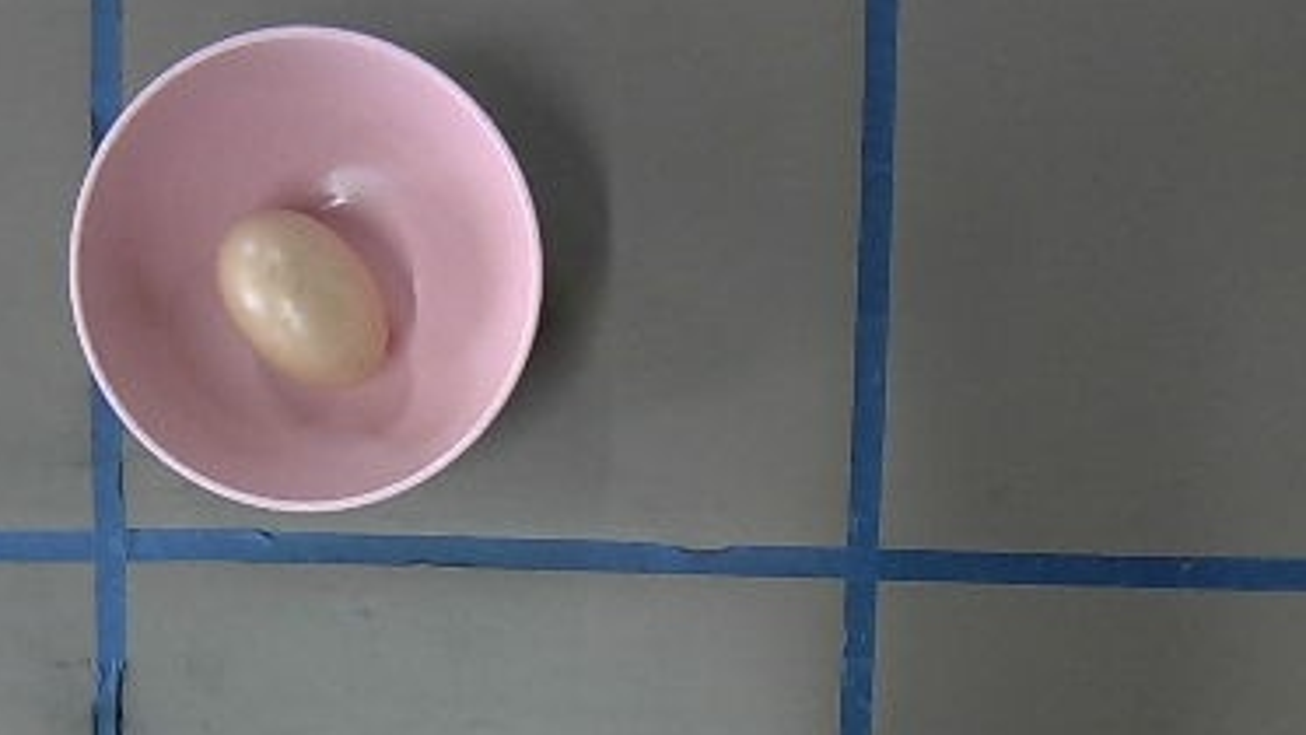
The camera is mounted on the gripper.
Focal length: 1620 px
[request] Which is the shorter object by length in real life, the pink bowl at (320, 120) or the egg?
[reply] the egg
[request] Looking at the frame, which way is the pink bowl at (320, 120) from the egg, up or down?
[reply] up
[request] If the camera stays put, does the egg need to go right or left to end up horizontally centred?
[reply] right
